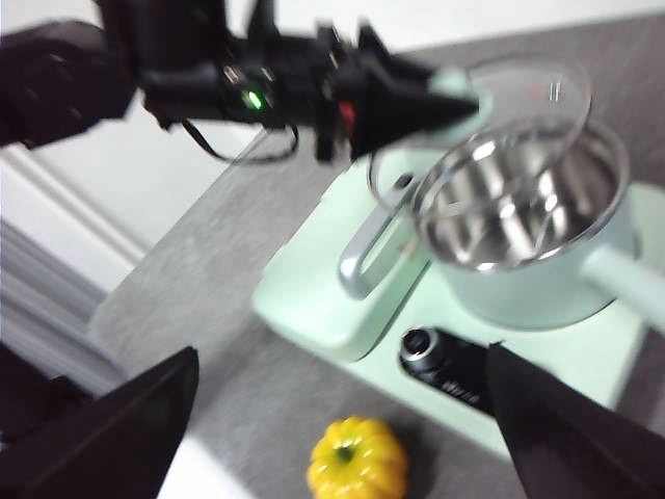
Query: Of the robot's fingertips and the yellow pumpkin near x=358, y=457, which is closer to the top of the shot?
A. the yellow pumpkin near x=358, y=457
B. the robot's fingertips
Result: B
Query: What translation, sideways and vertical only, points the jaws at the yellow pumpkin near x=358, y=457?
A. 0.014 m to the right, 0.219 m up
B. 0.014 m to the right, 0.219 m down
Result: B
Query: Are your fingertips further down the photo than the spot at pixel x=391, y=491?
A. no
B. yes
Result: A
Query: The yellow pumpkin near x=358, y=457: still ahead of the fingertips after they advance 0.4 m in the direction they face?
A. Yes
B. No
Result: B
